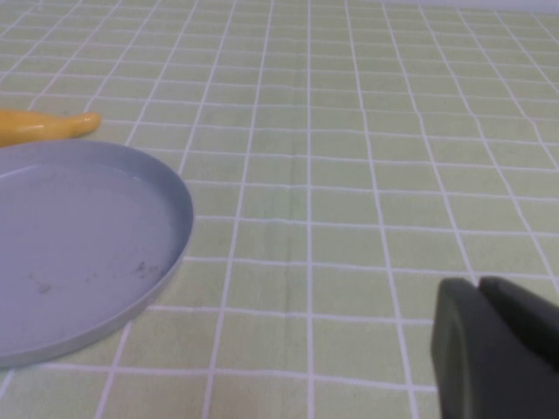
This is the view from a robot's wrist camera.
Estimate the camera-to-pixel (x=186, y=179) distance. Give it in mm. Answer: 414 millimeters
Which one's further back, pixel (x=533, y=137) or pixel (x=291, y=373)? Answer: pixel (x=533, y=137)
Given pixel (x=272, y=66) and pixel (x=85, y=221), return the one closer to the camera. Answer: pixel (x=85, y=221)
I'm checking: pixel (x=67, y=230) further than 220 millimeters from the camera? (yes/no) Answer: yes
